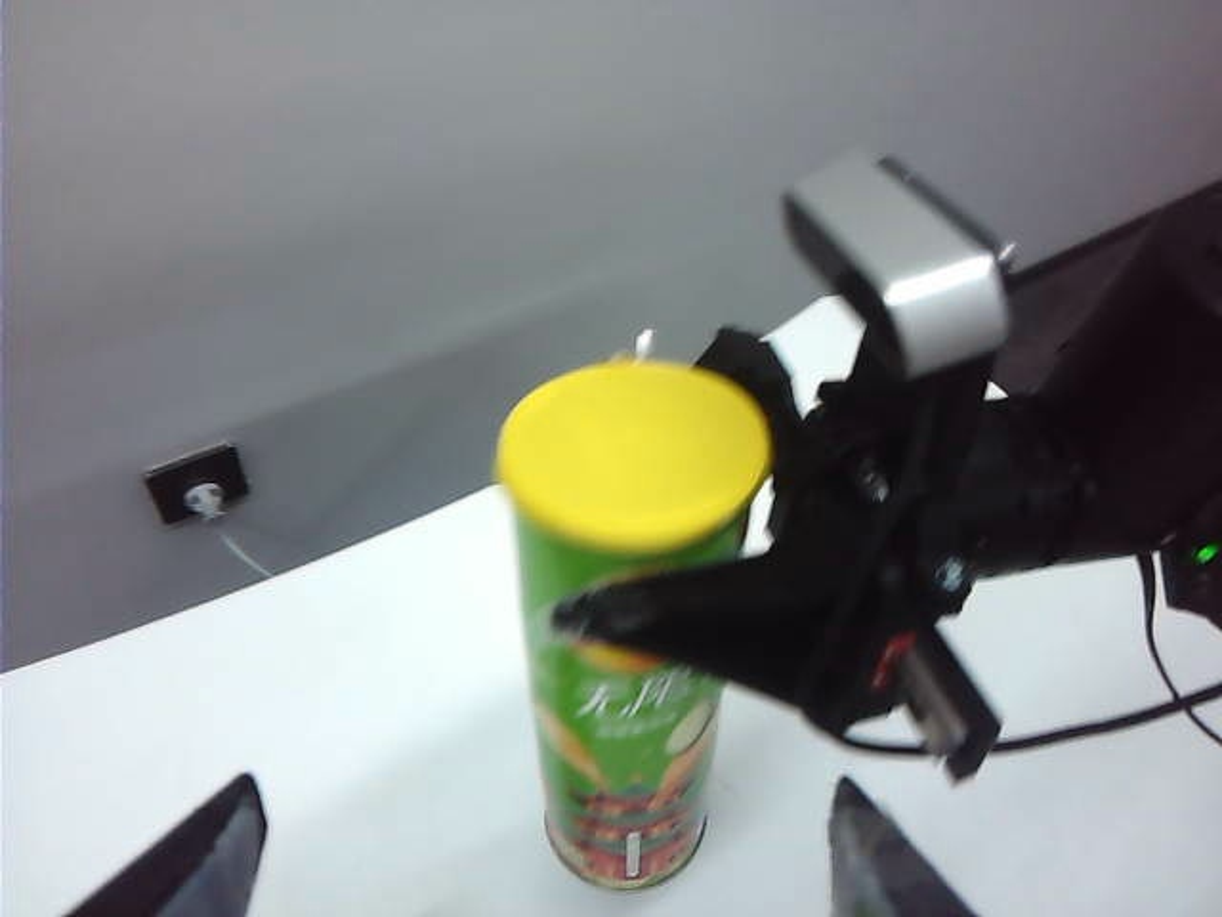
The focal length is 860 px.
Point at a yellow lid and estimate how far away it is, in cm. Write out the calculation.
Pixel: (631, 457)
Edges: (499, 448), (766, 465)
Apparent size = √((766 − 499)² + (465 − 448)²) = 268 px
Physical size ≈ 6.8 cm
Distance from the camera = focal length × physical size / apparent size = 860 × 6.8 / 268 = 21.8 cm
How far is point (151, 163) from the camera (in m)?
0.622
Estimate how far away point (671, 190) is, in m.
0.967
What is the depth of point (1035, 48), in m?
1.183
